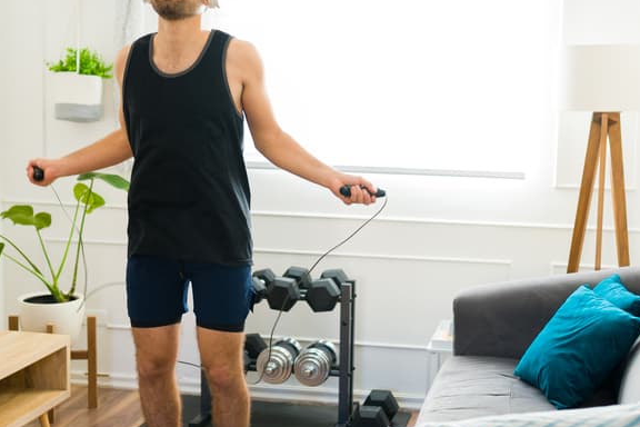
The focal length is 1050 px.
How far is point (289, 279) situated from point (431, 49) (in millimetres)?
1127

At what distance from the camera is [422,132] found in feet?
14.3

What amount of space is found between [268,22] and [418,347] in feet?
4.94

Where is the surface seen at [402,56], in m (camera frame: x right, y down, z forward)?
(0.34, -0.65, 4.35)

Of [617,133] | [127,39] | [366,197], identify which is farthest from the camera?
[127,39]

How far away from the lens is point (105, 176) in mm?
4173

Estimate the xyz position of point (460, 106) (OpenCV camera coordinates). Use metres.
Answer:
(0.57, -0.44, 4.32)

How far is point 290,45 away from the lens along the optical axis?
443 centimetres

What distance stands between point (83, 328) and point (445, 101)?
6.41ft

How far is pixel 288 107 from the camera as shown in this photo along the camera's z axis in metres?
4.46

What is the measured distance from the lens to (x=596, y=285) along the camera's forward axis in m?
3.34

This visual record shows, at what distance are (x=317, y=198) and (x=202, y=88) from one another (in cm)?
166

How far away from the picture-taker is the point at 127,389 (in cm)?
462

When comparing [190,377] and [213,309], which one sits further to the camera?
[190,377]

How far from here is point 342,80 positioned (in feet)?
14.5

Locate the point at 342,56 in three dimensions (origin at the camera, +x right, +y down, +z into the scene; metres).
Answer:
(0.09, -0.66, 4.40)

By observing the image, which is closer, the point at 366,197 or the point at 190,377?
the point at 366,197

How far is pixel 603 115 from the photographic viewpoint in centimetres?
380

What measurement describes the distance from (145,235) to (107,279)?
184 cm

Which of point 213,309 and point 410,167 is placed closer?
point 213,309

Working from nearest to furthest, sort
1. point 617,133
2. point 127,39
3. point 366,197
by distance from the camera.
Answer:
point 366,197
point 617,133
point 127,39

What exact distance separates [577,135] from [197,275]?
76.4 inches

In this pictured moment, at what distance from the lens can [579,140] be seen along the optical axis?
4.21 metres
